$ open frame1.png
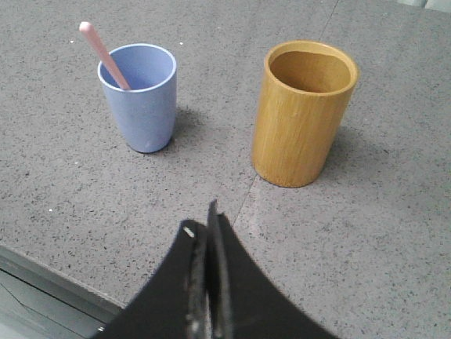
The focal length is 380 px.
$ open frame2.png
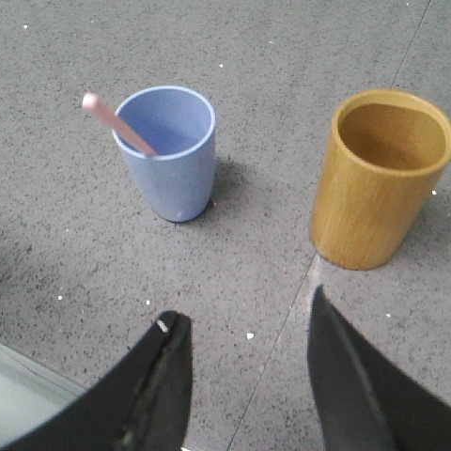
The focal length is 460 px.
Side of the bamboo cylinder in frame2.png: right.
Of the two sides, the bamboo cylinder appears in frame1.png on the right.
